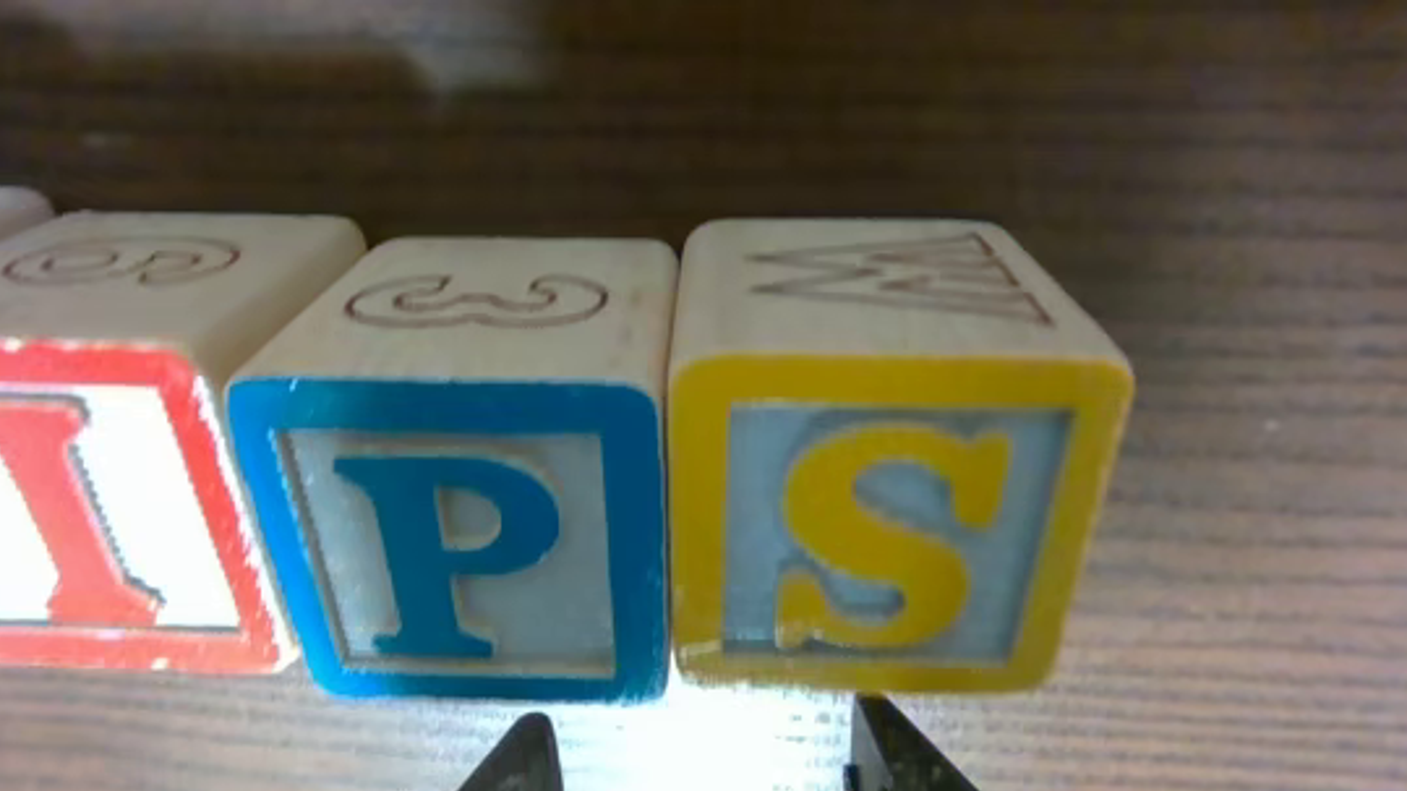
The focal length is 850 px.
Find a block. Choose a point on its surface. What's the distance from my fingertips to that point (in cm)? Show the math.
Where the fingertips would meet: at (678, 777), depth: about 9.5 cm
Block: at (901, 395), depth: about 5.5 cm
Forward = object depth - fingertip depth = 5.5 - 9.5 = -4.0 cm
Right of the fingertips: about 1.5 cm
Down from the fingertips: about -3.9 cm
Straight-line distance = sqrt(forward^2 + right^2 + down^2) = sqrt((-4.0)^2 + 1.5^2 + (-3.9)^2) = 5.8 cm
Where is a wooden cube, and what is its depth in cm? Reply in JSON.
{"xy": [48, 494], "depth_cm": 6.1}
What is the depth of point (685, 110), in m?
0.074
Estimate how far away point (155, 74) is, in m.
0.074
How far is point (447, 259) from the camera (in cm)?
7.4
